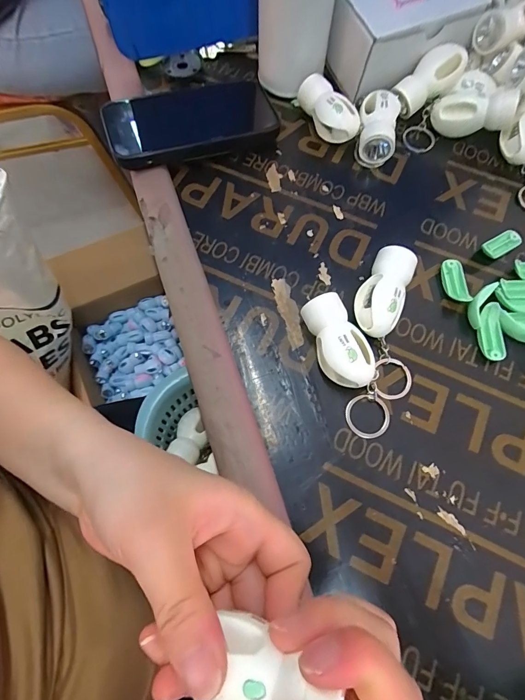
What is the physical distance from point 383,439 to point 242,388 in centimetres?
10.3

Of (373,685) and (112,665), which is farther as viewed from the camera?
(112,665)

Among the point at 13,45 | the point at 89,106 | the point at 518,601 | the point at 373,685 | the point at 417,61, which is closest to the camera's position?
the point at 373,685

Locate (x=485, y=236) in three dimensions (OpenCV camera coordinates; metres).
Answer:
(0.186, -0.095, 0.305)

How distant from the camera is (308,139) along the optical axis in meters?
0.341

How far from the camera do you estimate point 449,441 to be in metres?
0.249

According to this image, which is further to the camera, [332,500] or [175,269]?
[175,269]

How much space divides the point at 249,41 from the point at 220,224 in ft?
0.716

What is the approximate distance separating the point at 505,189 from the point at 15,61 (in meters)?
0.887

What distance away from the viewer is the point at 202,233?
0.305m

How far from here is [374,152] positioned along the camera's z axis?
0.323 m

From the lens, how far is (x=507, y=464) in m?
0.245

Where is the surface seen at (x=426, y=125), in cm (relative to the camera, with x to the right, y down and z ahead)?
(15.6, -21.3, 34.7)

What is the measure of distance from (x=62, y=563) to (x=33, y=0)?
0.933m

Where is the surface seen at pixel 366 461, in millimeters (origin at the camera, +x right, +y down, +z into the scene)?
(69, 74, 244)

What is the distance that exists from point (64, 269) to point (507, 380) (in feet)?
2.951

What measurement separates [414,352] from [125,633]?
285mm

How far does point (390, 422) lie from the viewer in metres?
0.252

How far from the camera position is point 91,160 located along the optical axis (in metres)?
1.218

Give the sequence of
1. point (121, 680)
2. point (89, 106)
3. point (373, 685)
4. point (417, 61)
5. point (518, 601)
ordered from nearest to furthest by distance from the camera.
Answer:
point (373, 685) → point (518, 601) → point (121, 680) → point (417, 61) → point (89, 106)

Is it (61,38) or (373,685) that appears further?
(61,38)

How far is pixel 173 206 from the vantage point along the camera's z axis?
308 mm

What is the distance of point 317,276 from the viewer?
0.293 meters
